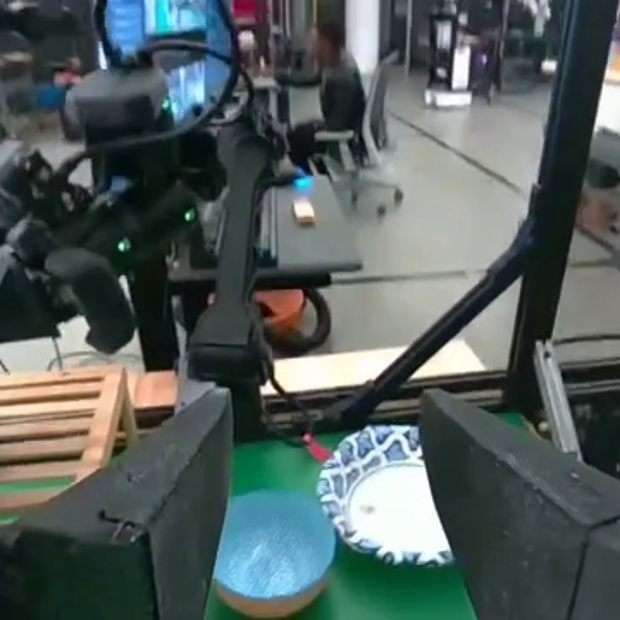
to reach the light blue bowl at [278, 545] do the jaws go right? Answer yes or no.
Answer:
no
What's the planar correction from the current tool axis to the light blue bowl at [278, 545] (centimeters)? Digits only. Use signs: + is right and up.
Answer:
[-1.0, -31.3]
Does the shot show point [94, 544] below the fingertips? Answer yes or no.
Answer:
yes
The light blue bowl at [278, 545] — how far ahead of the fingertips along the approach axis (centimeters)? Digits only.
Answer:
30.8
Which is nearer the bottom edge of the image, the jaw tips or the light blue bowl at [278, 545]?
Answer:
the light blue bowl at [278, 545]
